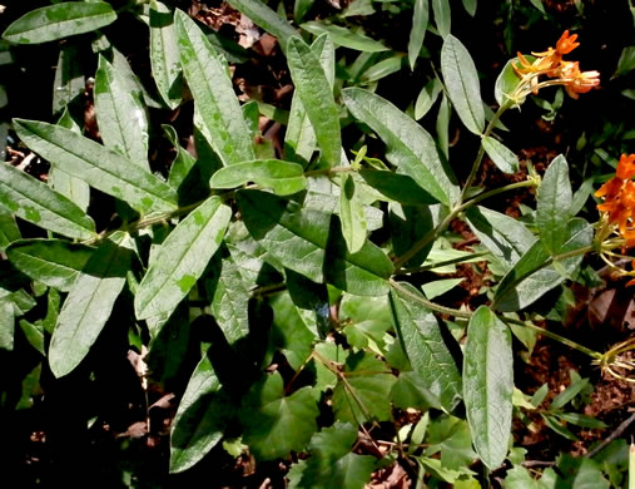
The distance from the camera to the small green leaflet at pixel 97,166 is 15.6 in.
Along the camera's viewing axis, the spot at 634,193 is 14.5 in out.
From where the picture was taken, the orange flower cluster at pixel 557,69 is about 16.4 in away.
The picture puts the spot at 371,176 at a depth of 15.6 in.
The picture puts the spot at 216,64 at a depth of 15.8 in.
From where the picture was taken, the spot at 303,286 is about 16.6 in away.
